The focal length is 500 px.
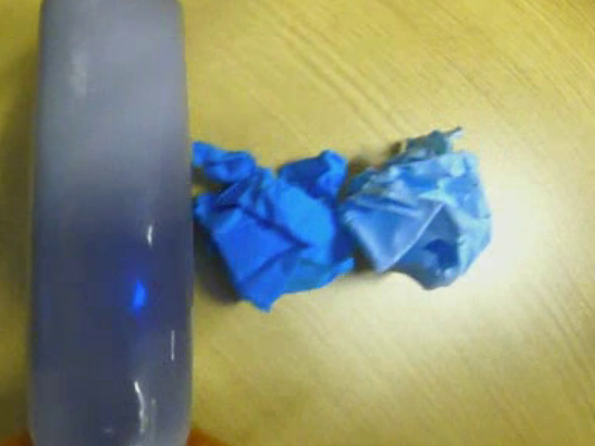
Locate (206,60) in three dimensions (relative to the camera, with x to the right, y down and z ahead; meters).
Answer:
(-0.026, -0.058, 0.144)

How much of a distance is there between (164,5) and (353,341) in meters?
0.118

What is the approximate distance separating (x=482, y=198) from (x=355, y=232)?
0.036m

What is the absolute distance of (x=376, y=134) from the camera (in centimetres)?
15.2

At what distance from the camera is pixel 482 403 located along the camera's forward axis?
154 millimetres

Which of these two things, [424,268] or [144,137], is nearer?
[144,137]

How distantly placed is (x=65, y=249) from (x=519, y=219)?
14.5 centimetres

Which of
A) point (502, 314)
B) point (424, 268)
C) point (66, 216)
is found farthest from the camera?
point (502, 314)

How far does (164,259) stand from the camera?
0.093m

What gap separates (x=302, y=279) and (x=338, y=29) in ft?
0.303

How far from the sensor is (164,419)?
8.9 centimetres

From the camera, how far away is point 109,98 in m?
0.091

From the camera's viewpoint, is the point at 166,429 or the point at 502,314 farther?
the point at 502,314

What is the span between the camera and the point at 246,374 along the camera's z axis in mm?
140

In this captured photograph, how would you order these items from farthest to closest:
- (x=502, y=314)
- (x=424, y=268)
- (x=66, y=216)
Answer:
(x=502, y=314)
(x=424, y=268)
(x=66, y=216)

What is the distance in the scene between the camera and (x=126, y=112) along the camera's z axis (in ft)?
0.301

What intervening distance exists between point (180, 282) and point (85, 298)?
2.0 cm

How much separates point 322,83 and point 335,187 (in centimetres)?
4.3

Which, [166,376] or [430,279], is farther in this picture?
[430,279]

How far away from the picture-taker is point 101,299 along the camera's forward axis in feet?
0.278

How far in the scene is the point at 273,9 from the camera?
0.150m

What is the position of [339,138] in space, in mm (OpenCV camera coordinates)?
(14, -29, 150)

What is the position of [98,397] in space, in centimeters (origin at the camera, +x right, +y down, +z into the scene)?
(-3.5, 3.8, 8.2)
